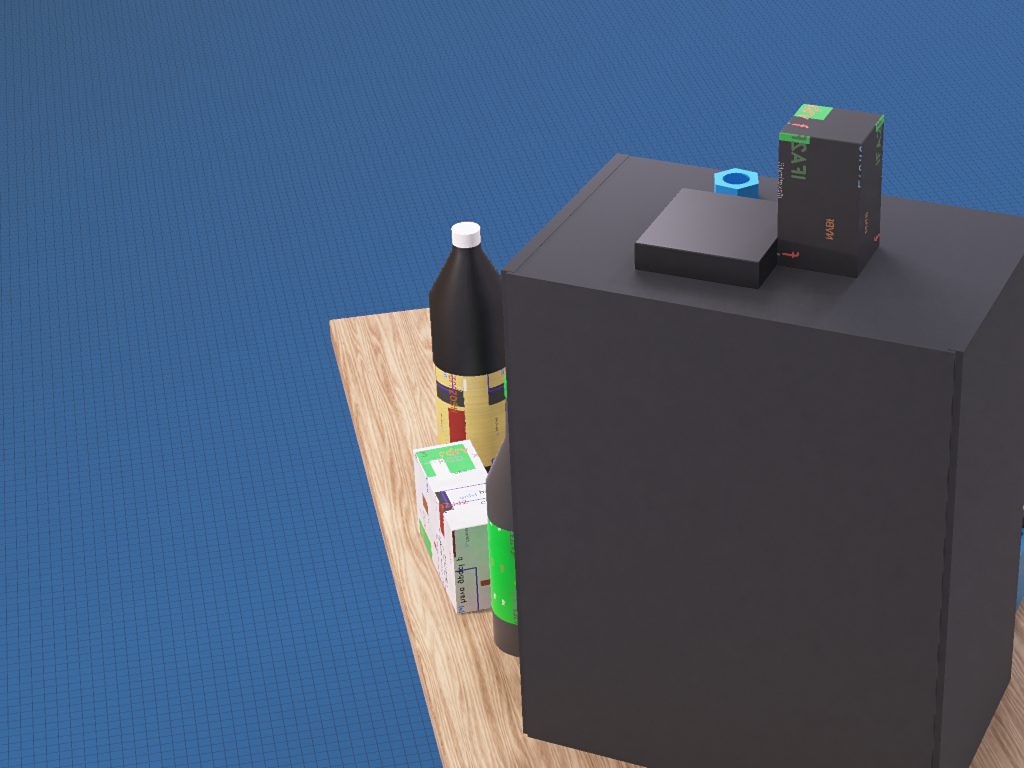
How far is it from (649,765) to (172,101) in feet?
12.758

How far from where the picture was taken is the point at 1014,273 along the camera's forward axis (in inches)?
81.52

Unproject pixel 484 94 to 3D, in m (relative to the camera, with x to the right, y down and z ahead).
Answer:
(-0.066, -0.694, 5.882)

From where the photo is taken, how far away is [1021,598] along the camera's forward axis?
97.77 inches

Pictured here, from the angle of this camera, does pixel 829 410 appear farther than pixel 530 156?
No

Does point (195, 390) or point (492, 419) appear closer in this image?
point (492, 419)

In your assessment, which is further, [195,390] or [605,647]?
[195,390]

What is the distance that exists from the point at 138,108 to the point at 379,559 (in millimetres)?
2091

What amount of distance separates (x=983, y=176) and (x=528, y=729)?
3294 millimetres

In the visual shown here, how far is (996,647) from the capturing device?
7.538 feet

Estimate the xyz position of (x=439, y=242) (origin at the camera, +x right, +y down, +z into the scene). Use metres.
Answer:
(-0.154, -0.300, 5.200)

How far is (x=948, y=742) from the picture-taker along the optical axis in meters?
2.172

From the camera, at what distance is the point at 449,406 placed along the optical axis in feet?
8.769

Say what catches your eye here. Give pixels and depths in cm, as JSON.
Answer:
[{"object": "bottle", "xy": [469, 347], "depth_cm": 262.6}, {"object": "nut", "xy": [737, 183], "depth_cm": 221.4}]

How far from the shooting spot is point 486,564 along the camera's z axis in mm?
2507

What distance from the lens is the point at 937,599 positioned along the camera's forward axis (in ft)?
6.781

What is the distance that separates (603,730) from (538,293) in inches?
17.96

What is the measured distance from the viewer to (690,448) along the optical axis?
2.103 metres
